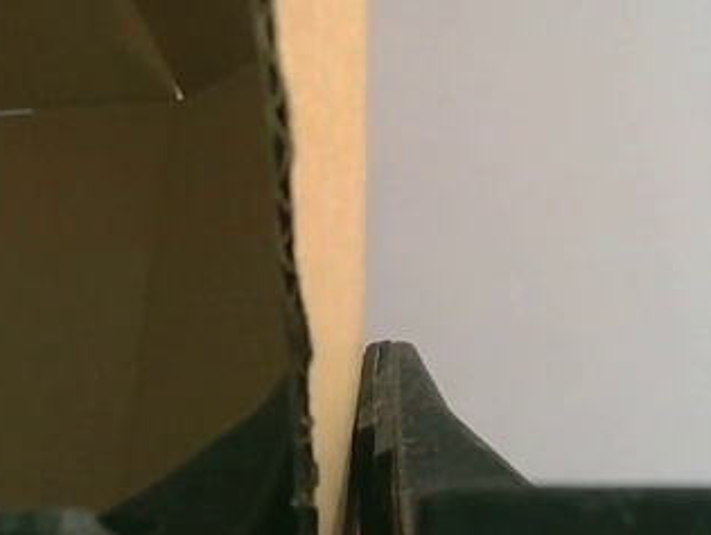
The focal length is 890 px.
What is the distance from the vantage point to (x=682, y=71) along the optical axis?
382 mm

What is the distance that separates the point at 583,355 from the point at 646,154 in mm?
91

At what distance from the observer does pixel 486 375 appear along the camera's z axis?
367 millimetres

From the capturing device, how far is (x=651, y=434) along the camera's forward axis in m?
0.37

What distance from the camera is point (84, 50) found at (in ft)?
1.22

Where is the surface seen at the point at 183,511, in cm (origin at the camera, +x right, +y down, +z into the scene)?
(-1.5, 2.2, 8.0)

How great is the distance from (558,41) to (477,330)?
0.427 feet

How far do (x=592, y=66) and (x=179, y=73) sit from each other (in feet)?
0.58

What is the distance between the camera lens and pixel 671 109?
380 millimetres

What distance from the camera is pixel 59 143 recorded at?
1.221ft

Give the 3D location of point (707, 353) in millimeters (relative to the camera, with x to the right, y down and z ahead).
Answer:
(151, 37, 372)

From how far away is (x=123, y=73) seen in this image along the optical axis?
1.228 ft

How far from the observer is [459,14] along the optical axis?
37.9 centimetres

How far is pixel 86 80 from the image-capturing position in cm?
37.5

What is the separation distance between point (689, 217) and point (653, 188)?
0.80 inches

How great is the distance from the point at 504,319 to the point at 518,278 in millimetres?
18

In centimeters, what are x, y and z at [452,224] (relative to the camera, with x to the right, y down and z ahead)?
(4.1, -1.8, 37.3)
